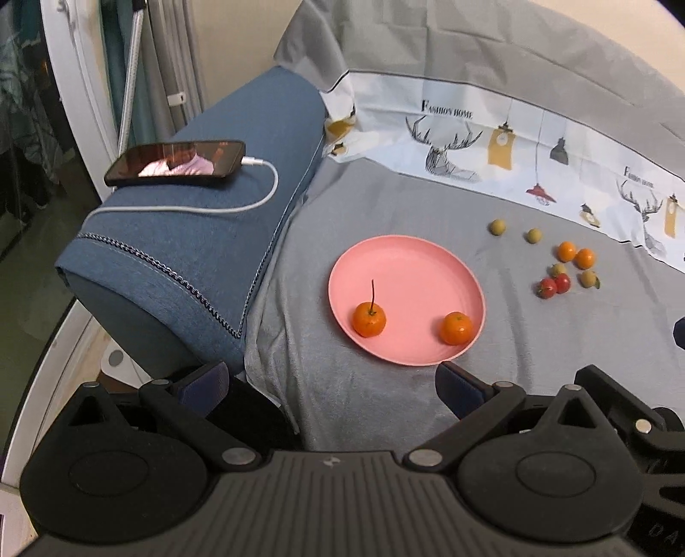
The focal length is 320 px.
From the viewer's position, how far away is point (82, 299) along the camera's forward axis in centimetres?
24.8

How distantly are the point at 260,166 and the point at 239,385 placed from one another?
0.828 feet

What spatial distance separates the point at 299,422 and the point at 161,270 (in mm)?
202

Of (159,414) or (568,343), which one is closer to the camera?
(159,414)

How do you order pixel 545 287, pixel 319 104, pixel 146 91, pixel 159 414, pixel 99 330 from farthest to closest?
pixel 99 330
pixel 146 91
pixel 319 104
pixel 545 287
pixel 159 414

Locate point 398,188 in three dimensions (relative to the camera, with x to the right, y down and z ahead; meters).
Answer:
(0.119, -0.182, 0.564)

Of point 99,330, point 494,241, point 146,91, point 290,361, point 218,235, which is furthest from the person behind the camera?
point 99,330

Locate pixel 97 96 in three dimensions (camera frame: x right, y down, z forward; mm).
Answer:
(-740, -592, 647)

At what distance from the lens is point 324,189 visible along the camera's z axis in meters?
0.535

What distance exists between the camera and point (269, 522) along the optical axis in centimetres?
4.2

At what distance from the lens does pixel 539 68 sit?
49.2 cm

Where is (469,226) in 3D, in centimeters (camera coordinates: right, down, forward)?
(23.3, -10.5, 51.3)

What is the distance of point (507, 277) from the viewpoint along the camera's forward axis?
0.439m

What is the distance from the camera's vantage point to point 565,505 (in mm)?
36

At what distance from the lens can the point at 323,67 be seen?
58.0 centimetres

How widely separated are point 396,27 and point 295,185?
458mm

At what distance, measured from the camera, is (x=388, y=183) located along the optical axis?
570 millimetres

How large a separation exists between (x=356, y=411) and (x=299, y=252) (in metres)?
0.219

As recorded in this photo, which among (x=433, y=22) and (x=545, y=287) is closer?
(x=545, y=287)

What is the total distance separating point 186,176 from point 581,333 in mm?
559

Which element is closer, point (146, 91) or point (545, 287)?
point (545, 287)

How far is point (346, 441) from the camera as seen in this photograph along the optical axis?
0.979ft

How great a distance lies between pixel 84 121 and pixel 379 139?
91.2cm
